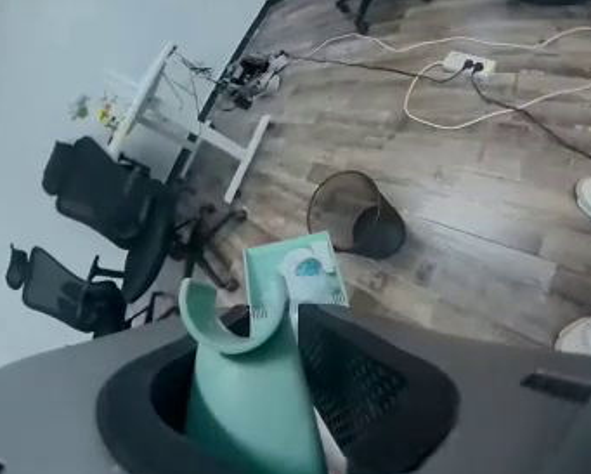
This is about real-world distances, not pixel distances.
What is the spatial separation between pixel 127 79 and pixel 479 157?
72.76 inches

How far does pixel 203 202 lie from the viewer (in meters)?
1.822

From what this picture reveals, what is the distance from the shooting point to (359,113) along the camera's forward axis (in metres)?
1.084

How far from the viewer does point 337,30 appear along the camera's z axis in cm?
134.1

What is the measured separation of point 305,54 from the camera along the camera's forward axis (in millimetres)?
1486

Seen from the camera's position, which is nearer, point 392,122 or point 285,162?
point 392,122

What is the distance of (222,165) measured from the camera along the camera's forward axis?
1787 millimetres

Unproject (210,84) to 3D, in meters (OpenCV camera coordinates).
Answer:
(-0.824, -1.464, 2.164)

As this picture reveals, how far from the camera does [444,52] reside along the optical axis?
33.59 inches

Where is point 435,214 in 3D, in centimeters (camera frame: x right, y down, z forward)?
(45.1, -5.9, 79.9)

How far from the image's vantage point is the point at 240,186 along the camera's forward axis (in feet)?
5.116

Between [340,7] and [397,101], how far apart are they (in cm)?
99.4

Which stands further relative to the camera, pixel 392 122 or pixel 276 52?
pixel 276 52

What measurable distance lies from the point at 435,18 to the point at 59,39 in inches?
104.34

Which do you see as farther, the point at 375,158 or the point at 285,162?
the point at 285,162

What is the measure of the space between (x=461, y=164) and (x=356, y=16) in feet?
4.079

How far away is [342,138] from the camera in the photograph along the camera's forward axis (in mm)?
1117
